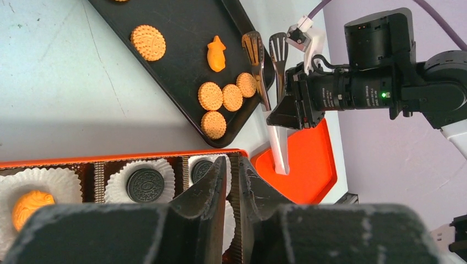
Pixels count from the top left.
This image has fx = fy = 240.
- Which way — right or left — should the gripper move to back off from the black tray at 189,20?
- Right
- Does the hand show up to the right of the orange fish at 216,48 in the frame?
- Yes
- Determine whether a 5 inches forward translation of the gripper moves the fingertips beyond the point level with the black tray at 189,20.
- No
